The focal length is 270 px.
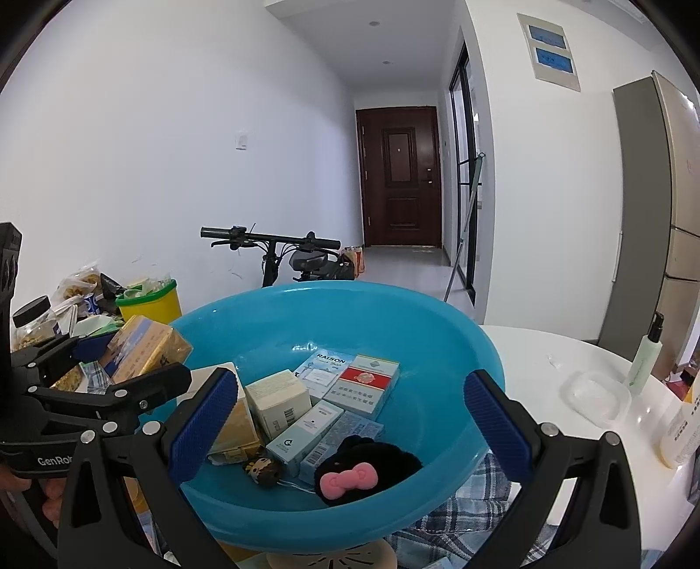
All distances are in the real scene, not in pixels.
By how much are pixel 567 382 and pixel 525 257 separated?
1234 mm

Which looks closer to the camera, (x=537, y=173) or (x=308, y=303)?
(x=308, y=303)

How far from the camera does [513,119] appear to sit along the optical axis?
977 mm

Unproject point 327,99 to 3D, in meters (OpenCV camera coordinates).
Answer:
(-0.227, -2.000, 2.254)

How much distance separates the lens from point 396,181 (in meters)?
3.737

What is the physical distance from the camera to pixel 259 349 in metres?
0.344

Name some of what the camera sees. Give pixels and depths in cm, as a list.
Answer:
- smooth shiny plastic basin (437, 345): 26.6 cm
- glossy white tabletop (547, 350): 32.9 cm

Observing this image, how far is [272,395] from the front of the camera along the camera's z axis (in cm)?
22.6

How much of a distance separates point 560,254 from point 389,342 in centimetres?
143.9

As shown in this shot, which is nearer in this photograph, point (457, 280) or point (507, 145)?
point (507, 145)

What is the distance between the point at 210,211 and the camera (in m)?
1.036

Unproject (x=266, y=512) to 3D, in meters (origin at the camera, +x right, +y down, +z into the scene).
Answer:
(-0.037, 0.099, 0.086)

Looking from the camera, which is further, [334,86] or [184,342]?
[334,86]

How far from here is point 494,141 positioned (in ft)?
3.492

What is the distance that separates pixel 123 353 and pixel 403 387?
269 mm

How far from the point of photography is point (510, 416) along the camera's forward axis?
0.068 meters

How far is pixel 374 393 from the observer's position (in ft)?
0.873

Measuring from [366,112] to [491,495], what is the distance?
171.35 inches
